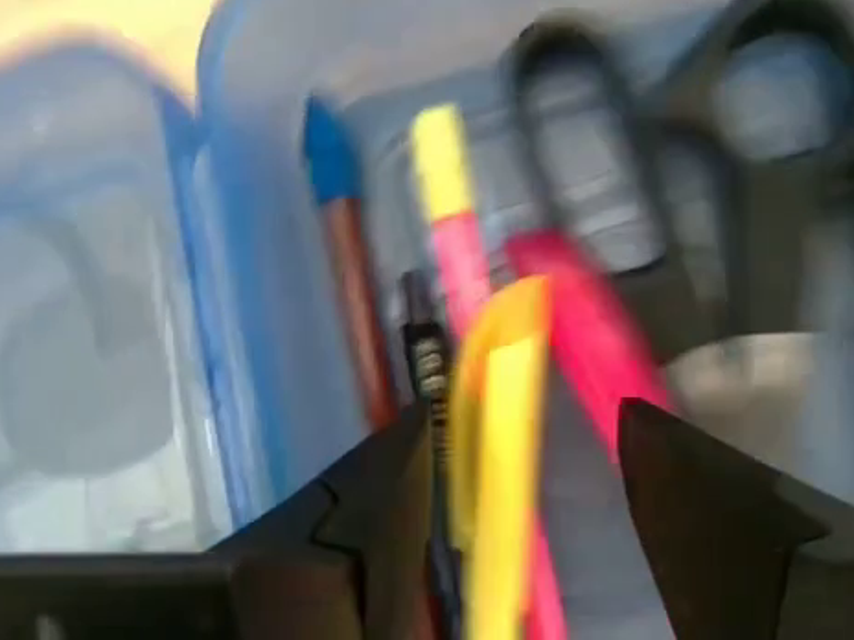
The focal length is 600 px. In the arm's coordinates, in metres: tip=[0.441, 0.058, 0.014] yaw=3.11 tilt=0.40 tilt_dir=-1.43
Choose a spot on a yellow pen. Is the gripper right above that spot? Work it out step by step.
Yellow pen: at (496, 440)
Going straight down, the gripper lands at: (519, 420)
Error right in the image ≈ -0.004 m
Error up in the image ≈ -0.003 m
Image right, in the arm's axes = (cos(yaw), sin(yaw)) = (cos(3.11), sin(3.11)) = (-1.000, 0.032)
Image up, in the arm's axes = (-sin(yaw), cos(yaw)) = (-0.032, -1.000)
Move = error right × image right + error up × image up = -0.004 × (-1.000, 0.032) + (-0.003) × (-0.032, -1.000) = (0.004, 0.003) m
Target = tip + move = (0.441, 0.058) + (0.004, 0.003) = (0.445, 0.061) m
Distance to move = √(0.004² + 0.003²) = 0.005 m
Lined up (within 0.02 m)? 0.005 < 0.02, so yes
